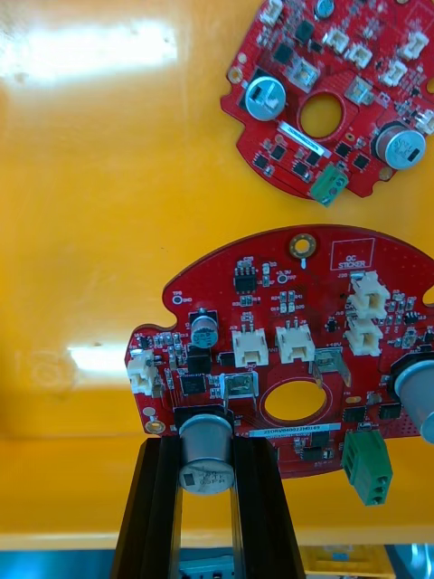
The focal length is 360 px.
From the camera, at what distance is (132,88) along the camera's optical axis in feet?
0.531

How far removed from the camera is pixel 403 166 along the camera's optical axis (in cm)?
15.0

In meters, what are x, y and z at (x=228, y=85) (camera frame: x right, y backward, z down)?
(0.009, -0.160, -0.089)

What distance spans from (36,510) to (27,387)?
7.4cm

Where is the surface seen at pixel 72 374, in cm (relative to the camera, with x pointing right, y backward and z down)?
(-8.9, -23.2, 6.1)

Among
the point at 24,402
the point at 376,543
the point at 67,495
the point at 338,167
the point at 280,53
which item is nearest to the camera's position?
the point at 280,53

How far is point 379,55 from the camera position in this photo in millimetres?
143

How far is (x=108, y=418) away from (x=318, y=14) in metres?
0.254

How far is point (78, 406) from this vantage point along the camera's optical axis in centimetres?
24.3

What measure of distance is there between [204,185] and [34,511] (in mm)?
218

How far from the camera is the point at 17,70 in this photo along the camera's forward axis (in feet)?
0.526

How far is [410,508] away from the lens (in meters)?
0.199

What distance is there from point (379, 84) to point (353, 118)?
1.6cm

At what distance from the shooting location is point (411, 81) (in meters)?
0.147

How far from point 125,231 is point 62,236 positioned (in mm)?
35

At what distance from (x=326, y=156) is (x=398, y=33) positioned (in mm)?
52

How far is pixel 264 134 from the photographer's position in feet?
0.540

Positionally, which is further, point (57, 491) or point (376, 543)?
point (57, 491)

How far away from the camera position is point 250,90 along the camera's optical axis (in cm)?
14.0

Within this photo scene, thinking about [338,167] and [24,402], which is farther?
[24,402]

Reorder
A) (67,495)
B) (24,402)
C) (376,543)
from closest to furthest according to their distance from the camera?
1. (376,543)
2. (67,495)
3. (24,402)

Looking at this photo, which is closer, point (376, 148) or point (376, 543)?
point (376, 148)

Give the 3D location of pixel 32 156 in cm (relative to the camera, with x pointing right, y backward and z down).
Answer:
(-8.8, -17.6, -6.2)
